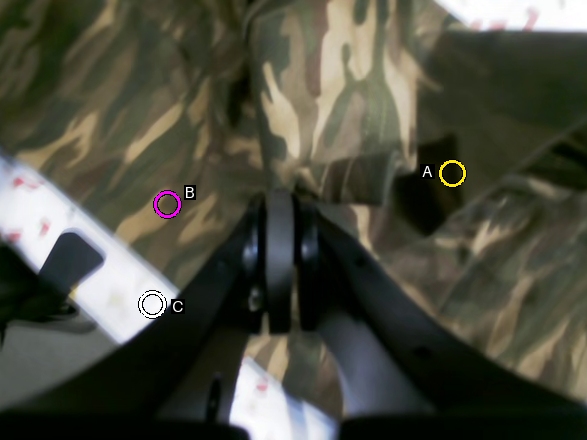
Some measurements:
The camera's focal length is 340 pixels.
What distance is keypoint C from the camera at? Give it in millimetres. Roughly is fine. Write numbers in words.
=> two hundred thirty-two millimetres
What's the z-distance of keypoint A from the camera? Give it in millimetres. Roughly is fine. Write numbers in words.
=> two hundred twenty-three millimetres
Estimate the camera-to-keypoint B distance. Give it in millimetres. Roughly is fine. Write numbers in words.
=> two hundred thirty-four millimetres
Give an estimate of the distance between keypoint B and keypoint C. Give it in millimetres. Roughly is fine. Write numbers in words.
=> seventy millimetres
